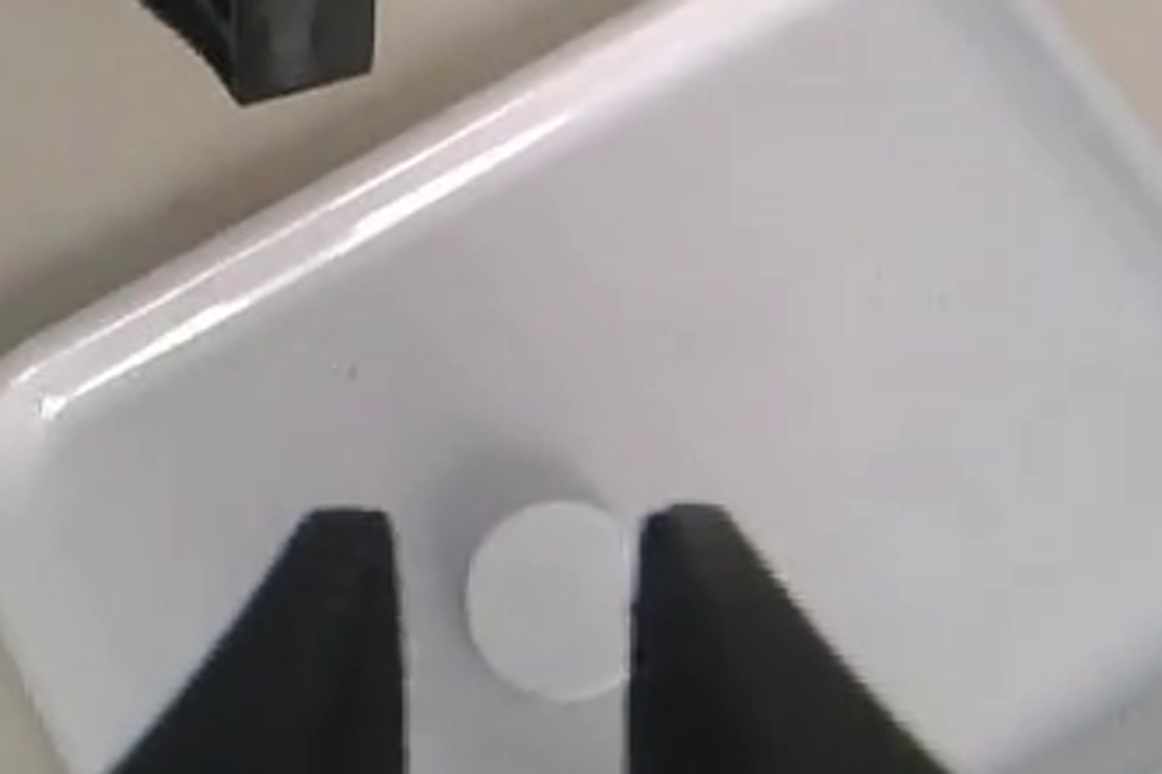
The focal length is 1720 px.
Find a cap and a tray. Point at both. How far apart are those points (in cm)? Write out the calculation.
Cap: at (551, 597), depth ≈ 35.3 cm
Tray: at (1069, 439), depth ≈ 36.6 cm
Difference across the image ≈ 11.4 cm
Depth difference = 36.6 - 35.3 = 1.3 cm
Straight-line distance = √(difference across the image² + depth difference²) = √(11.4² + 1.3²) = 11.5 cm
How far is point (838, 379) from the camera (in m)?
0.371
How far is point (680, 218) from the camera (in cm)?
38.2
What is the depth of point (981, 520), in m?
0.362
